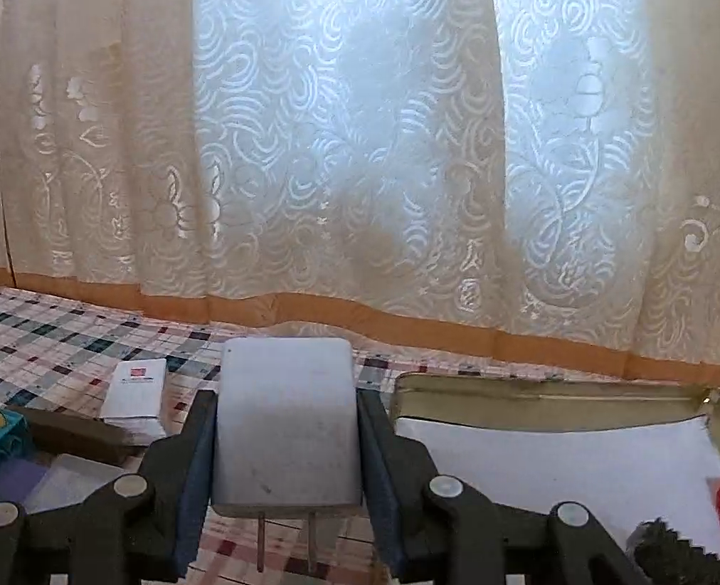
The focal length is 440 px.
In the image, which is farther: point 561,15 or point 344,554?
point 561,15

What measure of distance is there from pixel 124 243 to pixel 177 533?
433 mm

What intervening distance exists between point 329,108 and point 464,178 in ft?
0.462

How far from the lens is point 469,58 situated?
298mm

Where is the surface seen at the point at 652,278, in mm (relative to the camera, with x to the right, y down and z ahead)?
(288, -13, 357)

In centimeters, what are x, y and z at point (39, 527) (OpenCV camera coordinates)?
(-5.7, 4.5, 5.6)

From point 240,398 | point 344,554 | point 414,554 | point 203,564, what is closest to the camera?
point 414,554

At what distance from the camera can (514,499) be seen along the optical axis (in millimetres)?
232

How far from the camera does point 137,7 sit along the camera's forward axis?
306mm

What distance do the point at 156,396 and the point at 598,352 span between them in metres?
0.394

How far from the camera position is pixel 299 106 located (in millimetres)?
371

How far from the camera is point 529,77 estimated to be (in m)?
0.313

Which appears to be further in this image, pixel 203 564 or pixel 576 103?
pixel 576 103

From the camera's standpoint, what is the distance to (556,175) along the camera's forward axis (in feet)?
1.098

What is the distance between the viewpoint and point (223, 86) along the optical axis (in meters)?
0.329

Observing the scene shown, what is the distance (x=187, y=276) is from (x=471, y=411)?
0.297 m

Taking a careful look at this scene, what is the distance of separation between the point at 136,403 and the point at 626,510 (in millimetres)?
332

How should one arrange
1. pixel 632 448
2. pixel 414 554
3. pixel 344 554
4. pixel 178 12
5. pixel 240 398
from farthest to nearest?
pixel 178 12, pixel 632 448, pixel 344 554, pixel 240 398, pixel 414 554

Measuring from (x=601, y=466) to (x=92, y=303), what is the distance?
53.5 cm

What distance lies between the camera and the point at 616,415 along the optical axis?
0.945 ft

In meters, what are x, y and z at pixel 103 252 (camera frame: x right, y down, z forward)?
(-0.285, -0.046, 0.428)

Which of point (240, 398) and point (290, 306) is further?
point (290, 306)

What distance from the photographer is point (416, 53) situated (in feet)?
1.031
